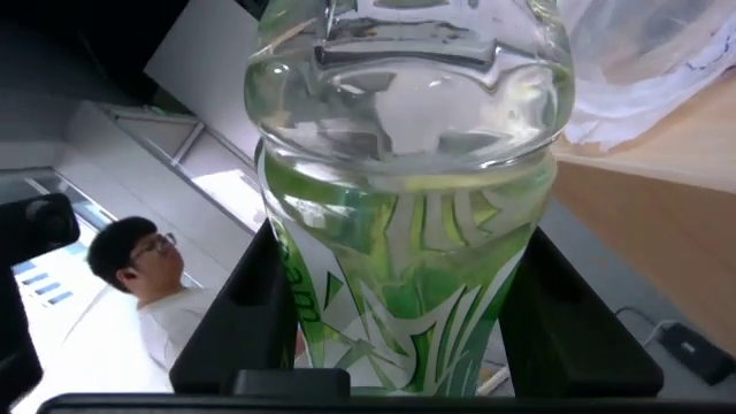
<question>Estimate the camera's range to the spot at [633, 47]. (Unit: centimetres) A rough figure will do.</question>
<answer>Roughly 54 centimetres</answer>
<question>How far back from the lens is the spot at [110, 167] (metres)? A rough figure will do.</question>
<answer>Roughly 1.68 metres</answer>
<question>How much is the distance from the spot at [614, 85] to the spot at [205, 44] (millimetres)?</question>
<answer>Roughly 2514 millimetres</answer>
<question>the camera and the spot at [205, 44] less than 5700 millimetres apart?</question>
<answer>Yes</answer>
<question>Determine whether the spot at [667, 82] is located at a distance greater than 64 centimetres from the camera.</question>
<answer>No</answer>
